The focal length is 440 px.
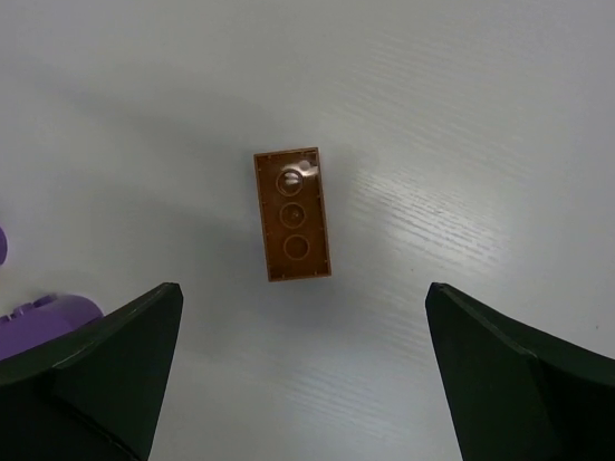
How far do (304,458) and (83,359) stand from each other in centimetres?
21.0

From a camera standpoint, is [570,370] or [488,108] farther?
[488,108]

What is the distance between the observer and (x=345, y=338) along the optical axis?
25.1 centimetres

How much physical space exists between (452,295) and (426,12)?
6.73 inches

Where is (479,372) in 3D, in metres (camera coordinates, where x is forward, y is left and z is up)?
(0.105, -0.041, -0.034)

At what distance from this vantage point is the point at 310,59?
237 millimetres

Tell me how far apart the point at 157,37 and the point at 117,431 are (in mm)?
209

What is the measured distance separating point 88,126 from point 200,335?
13.4 cm

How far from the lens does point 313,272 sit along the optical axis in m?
0.218

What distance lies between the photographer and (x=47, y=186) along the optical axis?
24.9 cm

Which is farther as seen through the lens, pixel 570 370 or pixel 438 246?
pixel 438 246

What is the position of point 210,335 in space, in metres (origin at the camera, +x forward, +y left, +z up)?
(0.254, 0.056, -0.061)

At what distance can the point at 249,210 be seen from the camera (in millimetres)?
246

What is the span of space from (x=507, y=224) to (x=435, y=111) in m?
0.074

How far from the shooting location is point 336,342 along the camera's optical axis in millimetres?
251

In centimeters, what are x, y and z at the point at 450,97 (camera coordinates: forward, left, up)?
(23.5, -7.7, 7.2)

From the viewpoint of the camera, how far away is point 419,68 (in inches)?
9.24

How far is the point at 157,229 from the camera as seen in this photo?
24.9 cm

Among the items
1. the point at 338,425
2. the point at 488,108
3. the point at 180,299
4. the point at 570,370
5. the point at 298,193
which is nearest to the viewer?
the point at 570,370

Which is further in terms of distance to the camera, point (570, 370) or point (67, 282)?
point (67, 282)

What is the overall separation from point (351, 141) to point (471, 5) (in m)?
0.095

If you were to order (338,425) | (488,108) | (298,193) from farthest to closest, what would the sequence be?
(338,425), (488,108), (298,193)

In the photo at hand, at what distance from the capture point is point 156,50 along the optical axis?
240 millimetres
